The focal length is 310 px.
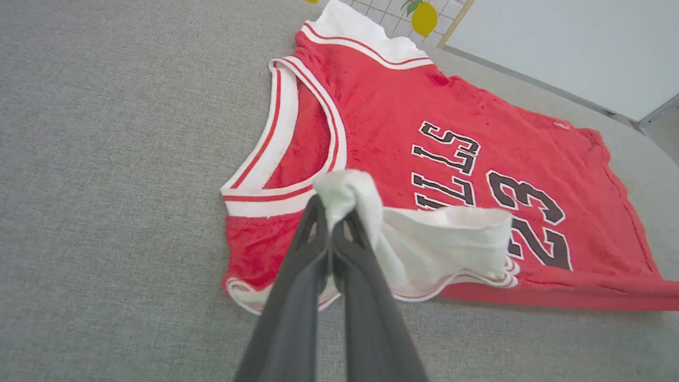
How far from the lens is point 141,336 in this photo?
0.15m

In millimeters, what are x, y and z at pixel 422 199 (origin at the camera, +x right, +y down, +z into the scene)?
(67, 6, 252)

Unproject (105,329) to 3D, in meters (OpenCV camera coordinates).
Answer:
(-0.121, 0.073, 0.147)

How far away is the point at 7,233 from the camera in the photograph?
147 mm

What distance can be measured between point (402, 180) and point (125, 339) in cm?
21.3

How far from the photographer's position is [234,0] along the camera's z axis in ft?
1.05

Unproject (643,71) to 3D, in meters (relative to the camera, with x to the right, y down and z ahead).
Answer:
(1.225, -0.481, 1.226)

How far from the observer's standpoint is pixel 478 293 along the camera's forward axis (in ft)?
0.77

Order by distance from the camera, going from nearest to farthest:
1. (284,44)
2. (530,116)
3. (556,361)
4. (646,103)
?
(556,361), (284,44), (530,116), (646,103)

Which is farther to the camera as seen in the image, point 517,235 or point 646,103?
point 646,103

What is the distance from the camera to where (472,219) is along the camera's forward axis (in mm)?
133

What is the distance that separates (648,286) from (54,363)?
0.45m

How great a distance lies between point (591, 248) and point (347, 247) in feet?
1.06

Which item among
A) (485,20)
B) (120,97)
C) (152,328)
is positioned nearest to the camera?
(152,328)

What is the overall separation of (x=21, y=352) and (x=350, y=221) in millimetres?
178

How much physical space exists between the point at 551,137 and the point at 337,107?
293 mm

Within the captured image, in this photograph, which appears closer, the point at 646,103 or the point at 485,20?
the point at 485,20

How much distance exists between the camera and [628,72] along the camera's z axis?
1234 millimetres

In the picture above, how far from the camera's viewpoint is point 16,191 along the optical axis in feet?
0.52

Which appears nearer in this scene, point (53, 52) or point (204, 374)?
point (204, 374)

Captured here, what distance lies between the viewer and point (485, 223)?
13.2 cm

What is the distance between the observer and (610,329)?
0.27 metres

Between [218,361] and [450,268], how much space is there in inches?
5.17
